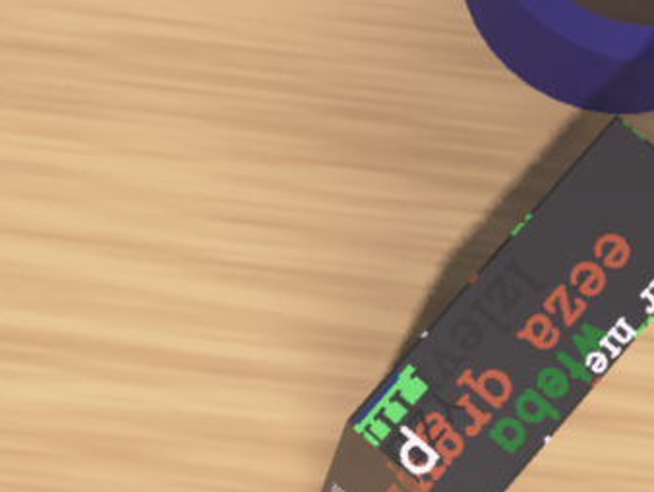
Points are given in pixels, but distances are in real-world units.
Between the spot at pixel (x=558, y=392) and the spot at pixel (x=186, y=388), the distance is 186 millimeters.
The image puts the spot at pixel (x=536, y=248) at a depth of 489 millimeters.
The box at pixel (x=515, y=355) and the spot at pixel (x=569, y=31) are 168 millimeters apart.
In this image, the spot at pixel (x=53, y=219) is behind the box at pixel (x=515, y=355) by roughly 171 millimeters.
The distance separating the spot at pixel (x=53, y=219) and the spot at pixel (x=254, y=458) is roughly 93 millimeters.
Of the spot at pixel (x=186, y=388) and the spot at pixel (x=558, y=392), the one in front from the camera's view is the spot at pixel (x=558, y=392).
Looking through the camera, the spot at pixel (x=651, y=214) is about 493 millimeters away.
By my estimate, the spot at pixel (x=569, y=31) is 626 millimeters from the camera.
